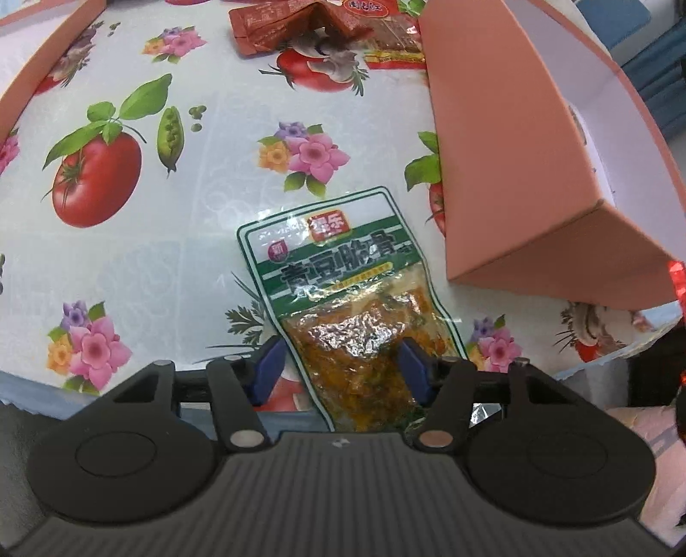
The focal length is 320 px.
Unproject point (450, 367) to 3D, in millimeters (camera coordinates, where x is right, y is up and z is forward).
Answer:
(36, -33, 99)

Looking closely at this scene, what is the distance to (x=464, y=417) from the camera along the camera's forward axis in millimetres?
67

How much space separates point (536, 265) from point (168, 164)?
0.742 feet

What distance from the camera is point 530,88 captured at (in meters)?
0.13

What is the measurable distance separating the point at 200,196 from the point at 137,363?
0.333ft

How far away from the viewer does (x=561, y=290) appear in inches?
7.90

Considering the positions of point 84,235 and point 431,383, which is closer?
point 431,383

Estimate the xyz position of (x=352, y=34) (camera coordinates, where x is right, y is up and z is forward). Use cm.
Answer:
(0.9, 21.2, 23.4)

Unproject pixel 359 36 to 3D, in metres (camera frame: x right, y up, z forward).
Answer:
(0.016, 0.218, 0.243)

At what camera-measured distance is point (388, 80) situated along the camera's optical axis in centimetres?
24.7

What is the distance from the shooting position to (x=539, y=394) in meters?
0.08

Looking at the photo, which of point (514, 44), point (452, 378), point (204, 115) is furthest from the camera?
point (204, 115)

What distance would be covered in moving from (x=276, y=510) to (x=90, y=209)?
0.19 meters

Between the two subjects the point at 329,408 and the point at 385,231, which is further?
the point at 385,231

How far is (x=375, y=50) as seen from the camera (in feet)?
0.84

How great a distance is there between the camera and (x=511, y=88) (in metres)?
0.14

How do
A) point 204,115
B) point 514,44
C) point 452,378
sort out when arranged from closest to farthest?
point 452,378
point 514,44
point 204,115

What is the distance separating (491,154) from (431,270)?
0.270 ft

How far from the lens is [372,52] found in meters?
0.26

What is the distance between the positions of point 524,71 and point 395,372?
0.18 metres

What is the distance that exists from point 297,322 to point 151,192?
0.12 m

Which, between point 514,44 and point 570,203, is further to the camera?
point 514,44

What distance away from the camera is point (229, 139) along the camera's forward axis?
18.7cm
